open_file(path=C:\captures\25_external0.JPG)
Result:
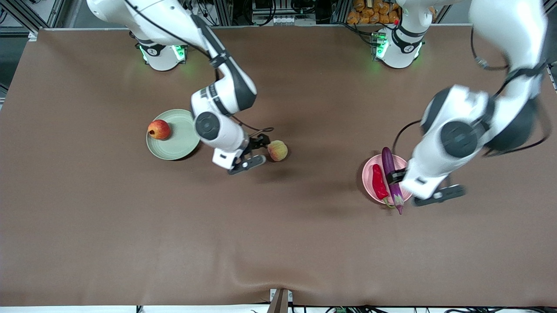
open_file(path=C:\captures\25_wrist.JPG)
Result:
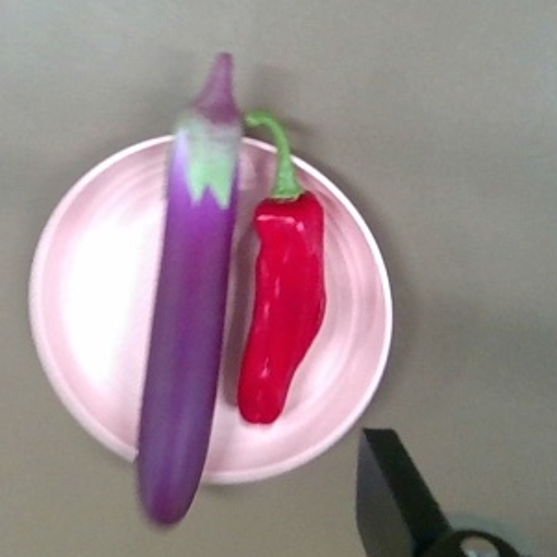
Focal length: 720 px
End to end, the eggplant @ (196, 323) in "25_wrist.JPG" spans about 25 cm.
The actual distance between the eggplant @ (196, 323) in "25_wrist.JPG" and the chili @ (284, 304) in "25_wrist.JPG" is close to 5 cm.
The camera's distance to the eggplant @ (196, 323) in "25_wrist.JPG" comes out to 36 cm.
